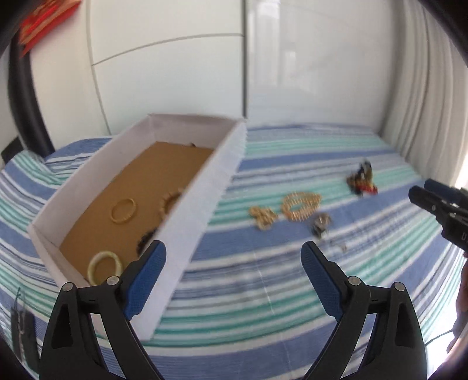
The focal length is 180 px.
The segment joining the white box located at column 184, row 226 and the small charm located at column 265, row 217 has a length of 0.15 m.
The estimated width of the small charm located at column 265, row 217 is 0.05 m.
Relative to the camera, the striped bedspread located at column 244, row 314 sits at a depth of 0.21 m.
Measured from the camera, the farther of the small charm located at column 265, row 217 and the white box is the small charm.
